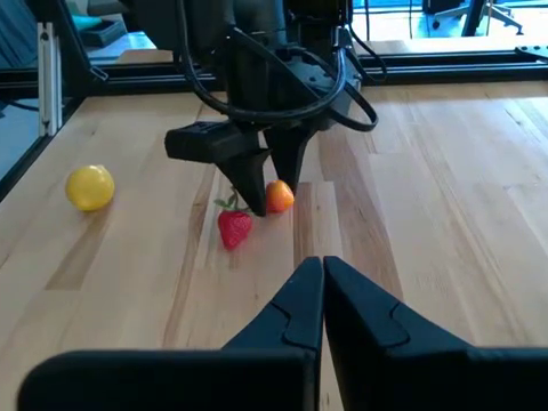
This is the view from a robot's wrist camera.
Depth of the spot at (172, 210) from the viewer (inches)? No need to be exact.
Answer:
about 15 inches
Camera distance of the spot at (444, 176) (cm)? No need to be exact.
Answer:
about 39 centimeters
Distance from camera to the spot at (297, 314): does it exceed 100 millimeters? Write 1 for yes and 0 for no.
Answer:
0
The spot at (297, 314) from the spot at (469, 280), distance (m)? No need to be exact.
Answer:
about 0.28 meters
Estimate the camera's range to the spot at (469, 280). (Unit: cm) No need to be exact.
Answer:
about 30 centimeters
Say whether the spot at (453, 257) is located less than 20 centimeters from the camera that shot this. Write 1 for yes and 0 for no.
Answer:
0
